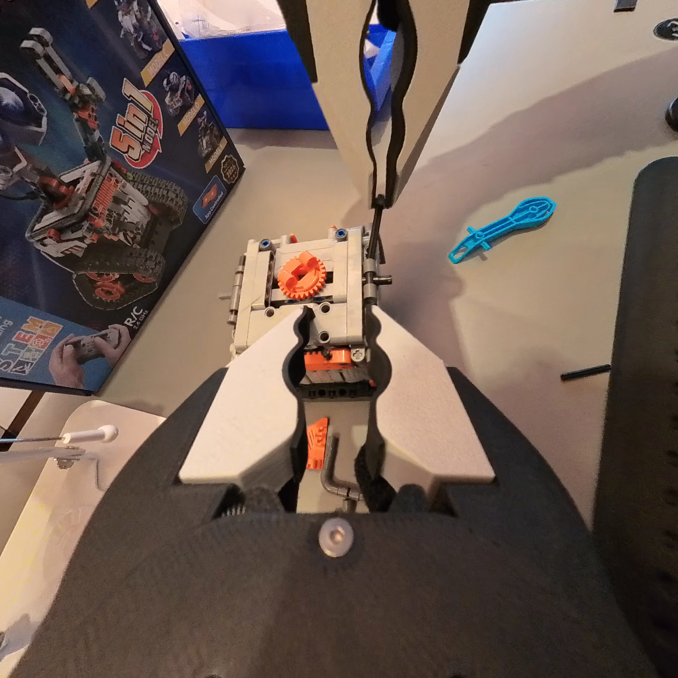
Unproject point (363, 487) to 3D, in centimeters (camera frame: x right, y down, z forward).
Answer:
(1.8, 11.0, 21.1)

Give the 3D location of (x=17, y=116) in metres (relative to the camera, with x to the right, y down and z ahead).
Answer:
(-0.208, -0.144, 0.185)

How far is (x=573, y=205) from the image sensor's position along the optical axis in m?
0.25

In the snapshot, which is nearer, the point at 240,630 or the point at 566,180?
the point at 240,630

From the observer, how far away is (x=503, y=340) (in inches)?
8.94

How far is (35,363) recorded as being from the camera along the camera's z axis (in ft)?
0.79

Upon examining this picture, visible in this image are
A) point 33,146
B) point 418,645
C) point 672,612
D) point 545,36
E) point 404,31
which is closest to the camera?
point 418,645

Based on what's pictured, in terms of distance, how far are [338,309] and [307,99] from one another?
312 mm

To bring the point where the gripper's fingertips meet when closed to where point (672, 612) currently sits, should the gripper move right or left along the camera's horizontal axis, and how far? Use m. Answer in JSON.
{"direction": "right", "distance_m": 0.170}

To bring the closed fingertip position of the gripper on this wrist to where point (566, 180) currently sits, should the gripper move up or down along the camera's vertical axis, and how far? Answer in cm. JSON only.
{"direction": "up", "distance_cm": 13.0}

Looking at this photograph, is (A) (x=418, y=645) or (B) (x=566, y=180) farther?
(B) (x=566, y=180)

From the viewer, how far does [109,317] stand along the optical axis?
28.1 cm

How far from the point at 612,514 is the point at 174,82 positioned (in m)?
0.47

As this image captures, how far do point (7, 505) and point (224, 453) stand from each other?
0.39 m

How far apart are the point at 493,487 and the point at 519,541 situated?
0.39 inches

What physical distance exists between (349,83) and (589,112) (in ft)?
1.02

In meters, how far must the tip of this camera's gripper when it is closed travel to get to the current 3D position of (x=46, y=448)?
0.26

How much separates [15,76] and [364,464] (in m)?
0.34

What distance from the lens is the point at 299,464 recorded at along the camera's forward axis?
0.242ft

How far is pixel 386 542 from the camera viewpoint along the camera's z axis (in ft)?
0.16

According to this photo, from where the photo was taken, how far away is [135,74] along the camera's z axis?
231mm

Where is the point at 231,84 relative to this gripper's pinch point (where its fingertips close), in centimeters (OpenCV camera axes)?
(-12.8, -28.6, 18.6)

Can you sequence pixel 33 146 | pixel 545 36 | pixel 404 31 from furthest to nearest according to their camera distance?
pixel 545 36 → pixel 33 146 → pixel 404 31

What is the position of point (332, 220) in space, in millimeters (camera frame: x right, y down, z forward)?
(-7, -129, 308)

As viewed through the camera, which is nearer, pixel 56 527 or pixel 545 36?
pixel 56 527

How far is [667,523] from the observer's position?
15.6 centimetres

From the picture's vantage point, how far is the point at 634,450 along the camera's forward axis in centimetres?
17.4
